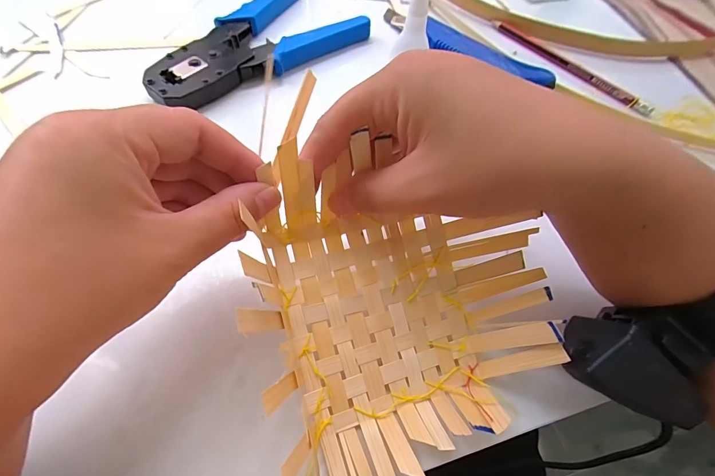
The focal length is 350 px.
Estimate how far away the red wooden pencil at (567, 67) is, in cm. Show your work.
Edge pixels: (495, 22), (652, 114)
True size parallel to the image plane ≈ 16.6 cm
Size in the image = √((652 - 495)² + (114 - 22)²) = 182 px
Depth = focal length · true size / size in the image = 350 · 16.6 / 182 = 31.9 cm
